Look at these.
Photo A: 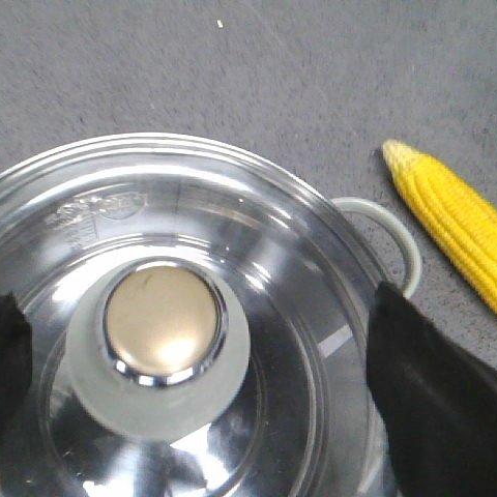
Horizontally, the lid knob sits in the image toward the left.
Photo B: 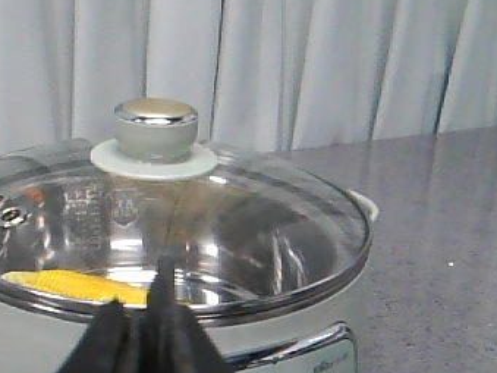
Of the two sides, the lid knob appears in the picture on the left.
